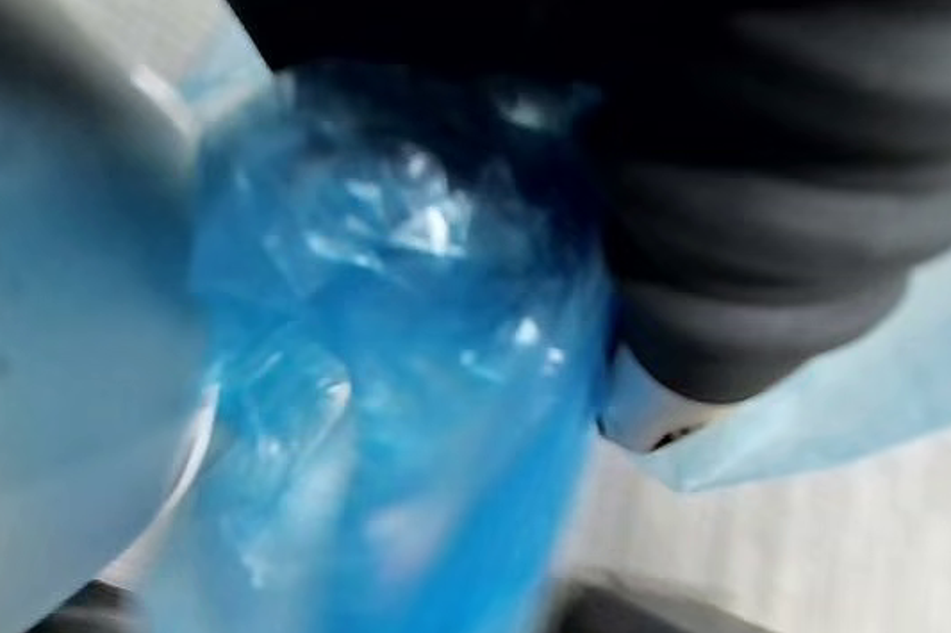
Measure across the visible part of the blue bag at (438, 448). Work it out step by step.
True size ~ 5.4 cm
Opposite edges: (219, 421), (580, 467)
Size in pixels = sqrt((580 - 219)**2 + (467 - 421)**2) = 364 px
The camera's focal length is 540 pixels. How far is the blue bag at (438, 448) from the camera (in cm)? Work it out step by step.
Depth = focal length * true size / size in pixels = 540 * 5.4 / 364 = 8.0 cm
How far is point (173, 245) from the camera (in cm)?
9.9
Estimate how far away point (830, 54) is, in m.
0.039
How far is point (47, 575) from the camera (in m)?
0.128
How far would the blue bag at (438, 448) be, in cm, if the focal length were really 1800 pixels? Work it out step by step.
Depth = focal length * true size / size in pixels = 1800 * 5.4 / 364 = 26.7 cm
